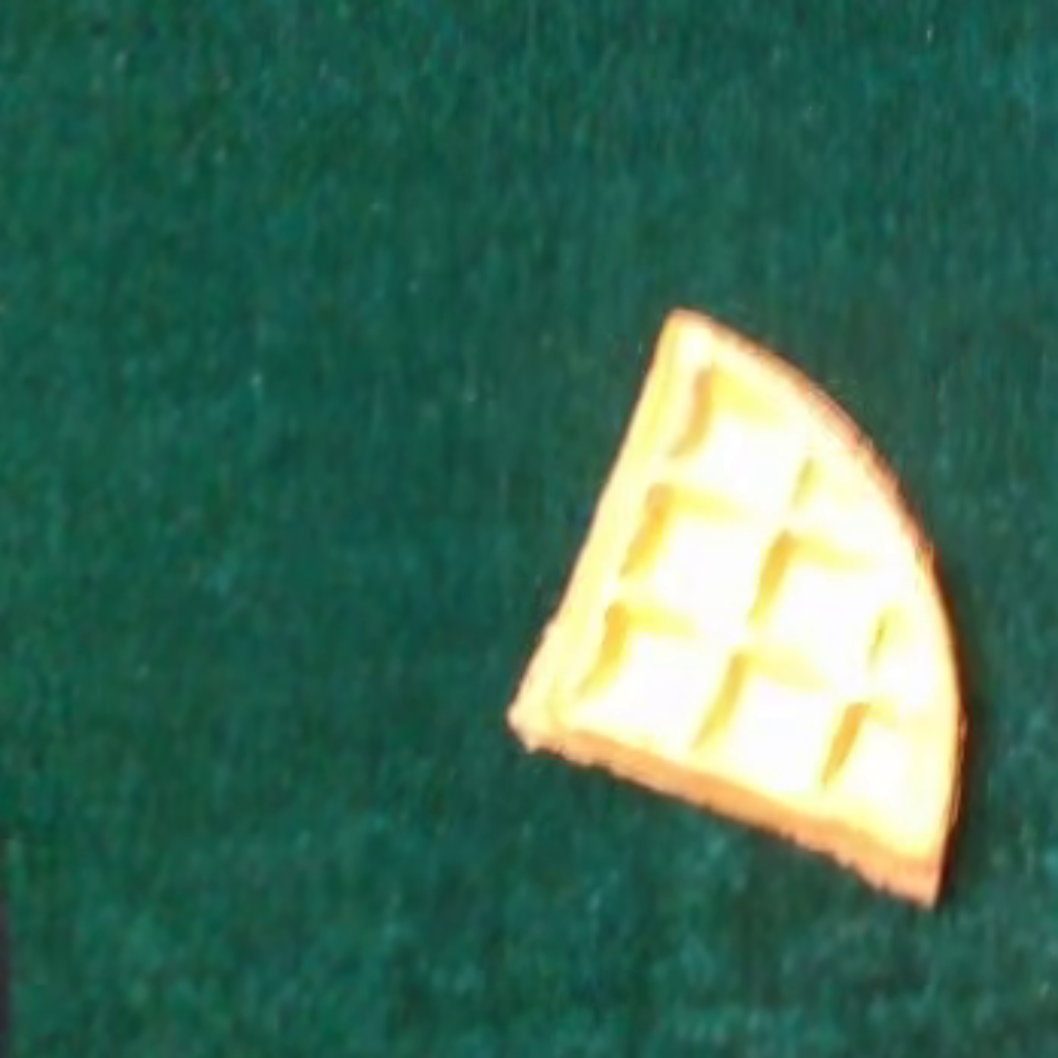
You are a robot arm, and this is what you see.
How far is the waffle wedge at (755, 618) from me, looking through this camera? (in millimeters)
335 millimeters.
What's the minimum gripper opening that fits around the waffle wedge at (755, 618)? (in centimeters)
7.3 centimeters.
